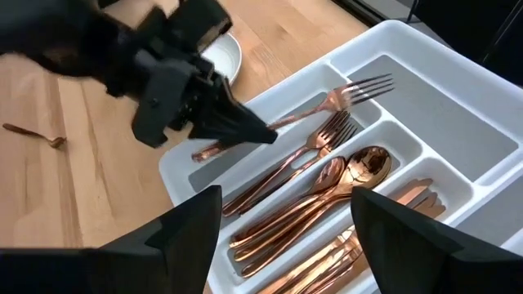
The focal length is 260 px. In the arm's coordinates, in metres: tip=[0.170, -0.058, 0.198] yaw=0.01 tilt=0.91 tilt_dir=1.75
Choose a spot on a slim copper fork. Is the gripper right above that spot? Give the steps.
Slim copper fork: pixel (315, 110)
Where the gripper would land: (311, 258)
Gap right in the image ~ 0.021 m
Gap up in the image ~ 0.168 m
Image right, in the arm's axes = (cos(yaw), sin(yaw)) = (cos(0.01), sin(0.01)) = (1.000, 0.010)
Image up, in the arm's axes = (-sin(yaw), cos(yaw)) = (-0.010, 1.000)
Move = gap right * image right + gap up * image up = 0.021 * (1.000, 0.010) + 0.168 * (-0.010, 1.000) = (0.019, 0.168) m
New position = tip + move = (0.170, -0.058) + (0.019, 0.168) = (0.189, 0.110) m
Length of the move = sqrt(0.019**2 + 0.168**2) = 0.169 m
Lined up (within 0.02 m)? 0.169 >= 0.02, so no
